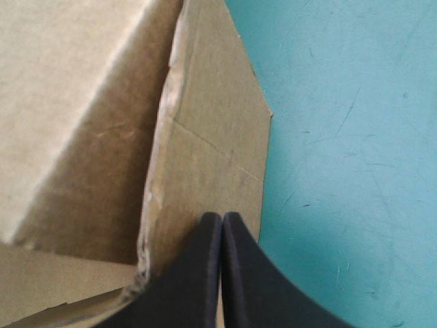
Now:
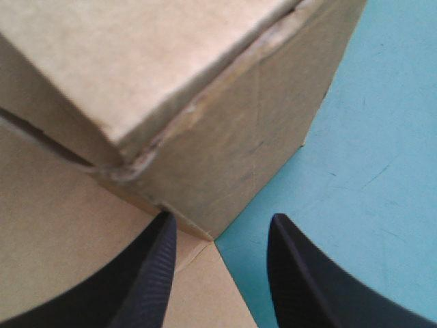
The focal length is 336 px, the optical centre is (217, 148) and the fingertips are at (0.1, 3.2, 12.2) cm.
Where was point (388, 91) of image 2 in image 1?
[330, 32]
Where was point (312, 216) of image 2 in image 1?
[302, 177]
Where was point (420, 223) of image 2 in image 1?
[400, 143]
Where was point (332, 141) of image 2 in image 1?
[294, 102]
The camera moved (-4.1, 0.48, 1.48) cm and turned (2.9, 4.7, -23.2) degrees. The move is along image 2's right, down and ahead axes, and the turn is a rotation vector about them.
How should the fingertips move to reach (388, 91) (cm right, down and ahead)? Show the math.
In image 1: (330, 32)
Lens distortion: small
Corrected for the turn = (330, 32) rotated by (-2.9, -4.7, 23.2) degrees = (331, 99)
Parallax in x = 331 - 388 = -57 px
Pixels from centre = 331 - 217 = 114 px
Depth = (focal length * move right - pixels from centre * move ahead) / parallax = (336 * (-4.1) - 114 * 1.48) / (-57) = (-1377.6 - 168.72) / (-57) = -1546.32 / (-57) = 27.1 cm
Right of the camera = (x - centre x) * depth / focal length = (388 - 217) * 27.1 / 336 = 13.8 cm
Down from the camera = (y - centre y) * depth / focal length = (91 - 148) * 27.1 / 336 = -4.6 cm
From the fingertips = (right, down, depth) - fingertips = (13.8, -4.6, 27.1) - (0.1, 3.2, 12.2) = (13.7, -7.8, 14.9) cm
Would closing now pinch that exact spot? no
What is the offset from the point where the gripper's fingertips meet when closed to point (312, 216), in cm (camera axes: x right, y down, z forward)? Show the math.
In image 1: (302, 177)
Lens distortion: small
Corrected for the turn = (302, 177) rotated by (-2.9, -4.7, 23.2) degrees = (253, 219)
Parallax in x = 253 - 312 = -59 px
Pixels from centre = 253 - 217 = 36 px
Depth = (focal length * move right - pixels from centre * move ahead) / parallax = (336 * (-4.1) - 36 * 1.48) / (-59) = (-1377.6 - 53.28) / (-59) = -1430.88 / (-59) = 24.3 cm
Right of the camera = (x - centre x) * depth / focal length = (312 - 217) * 24.3 / 336 = 6.9 cm
Down from the camera = (y - centre y) * depth / focal length = (216 - 148) * 24.3 / 336 = 4.9 cm
From the fingertips = (right, down, depth) - fingertips = (6.9, 4.9, 24.3) - (0.1, 3.2, 12.2) = (6.8, 1.7, 12.1) cm
Would closing now pinch that exact spot? no
